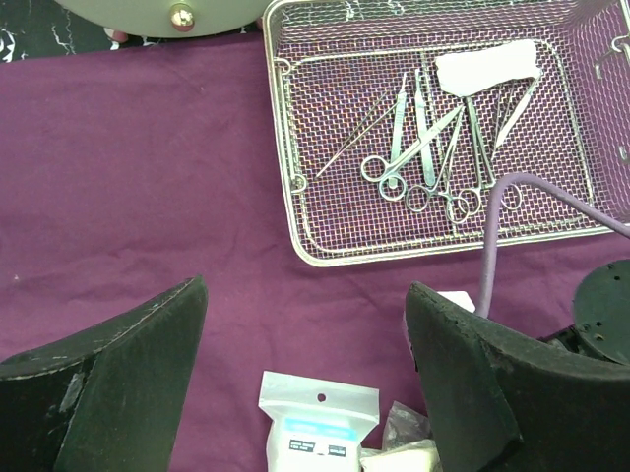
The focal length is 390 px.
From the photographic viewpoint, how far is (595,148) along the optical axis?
41.2cm

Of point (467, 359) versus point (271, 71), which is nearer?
point (467, 359)

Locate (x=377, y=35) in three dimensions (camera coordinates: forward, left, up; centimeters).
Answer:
(41.2, -7.5, 21.8)

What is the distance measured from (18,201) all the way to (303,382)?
330mm

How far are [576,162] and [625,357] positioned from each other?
29.8cm

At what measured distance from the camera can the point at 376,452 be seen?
33.4 centimetres

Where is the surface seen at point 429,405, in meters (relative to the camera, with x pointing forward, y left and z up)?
(0.118, -0.037, -0.051)

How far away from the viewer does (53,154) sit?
0.38 metres

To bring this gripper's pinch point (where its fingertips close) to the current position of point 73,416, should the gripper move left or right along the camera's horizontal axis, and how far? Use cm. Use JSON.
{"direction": "left", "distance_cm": 3.9}

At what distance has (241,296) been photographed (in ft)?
1.22

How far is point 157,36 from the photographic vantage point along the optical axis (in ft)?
1.25

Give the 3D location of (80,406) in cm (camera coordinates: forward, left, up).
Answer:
(6.9, 4.1, -3.0)

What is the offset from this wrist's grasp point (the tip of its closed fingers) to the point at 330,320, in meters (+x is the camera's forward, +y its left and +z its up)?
(0.224, -0.023, -0.060)

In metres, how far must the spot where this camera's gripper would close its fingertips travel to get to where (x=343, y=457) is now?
0.23

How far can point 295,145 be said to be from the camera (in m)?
0.39

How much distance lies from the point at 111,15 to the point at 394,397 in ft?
1.44

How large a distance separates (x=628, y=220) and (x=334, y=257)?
295 mm

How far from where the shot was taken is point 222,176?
1.274 ft

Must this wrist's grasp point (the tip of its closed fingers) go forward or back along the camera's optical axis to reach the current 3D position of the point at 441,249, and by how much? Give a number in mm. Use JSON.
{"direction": "forward", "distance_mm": 174}

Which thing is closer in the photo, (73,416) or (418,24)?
(73,416)

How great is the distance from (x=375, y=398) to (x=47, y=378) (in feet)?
1.13

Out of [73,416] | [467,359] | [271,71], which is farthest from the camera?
[271,71]

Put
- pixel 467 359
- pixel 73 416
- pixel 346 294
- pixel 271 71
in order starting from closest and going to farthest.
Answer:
pixel 73 416, pixel 467 359, pixel 271 71, pixel 346 294

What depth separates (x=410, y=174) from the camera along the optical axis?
400 millimetres

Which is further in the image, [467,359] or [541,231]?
[541,231]

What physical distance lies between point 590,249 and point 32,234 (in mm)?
562

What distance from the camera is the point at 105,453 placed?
7.8cm
